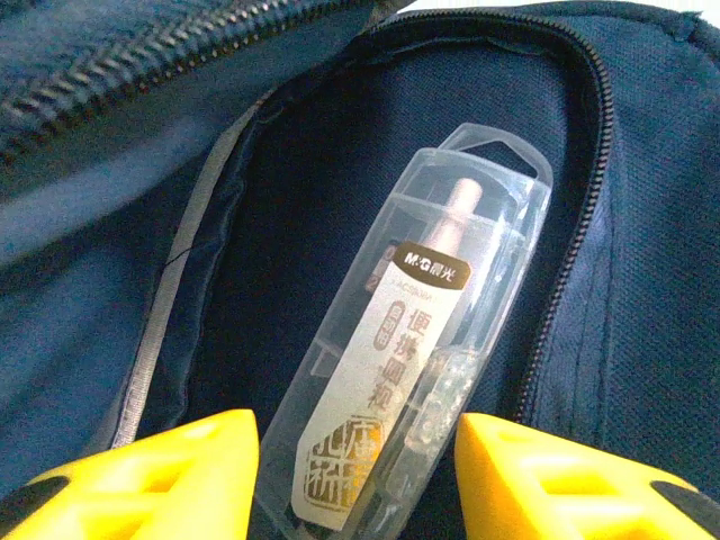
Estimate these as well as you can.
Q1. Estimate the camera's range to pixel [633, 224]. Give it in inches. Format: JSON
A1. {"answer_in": 4.7}

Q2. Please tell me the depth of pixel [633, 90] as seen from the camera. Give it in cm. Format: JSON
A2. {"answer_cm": 13.0}

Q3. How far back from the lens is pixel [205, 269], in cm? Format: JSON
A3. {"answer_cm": 19.0}

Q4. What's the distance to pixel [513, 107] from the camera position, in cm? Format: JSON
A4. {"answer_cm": 14.1}

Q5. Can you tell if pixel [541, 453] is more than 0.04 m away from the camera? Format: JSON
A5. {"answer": true}

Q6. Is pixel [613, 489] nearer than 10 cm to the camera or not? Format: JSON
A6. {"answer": true}

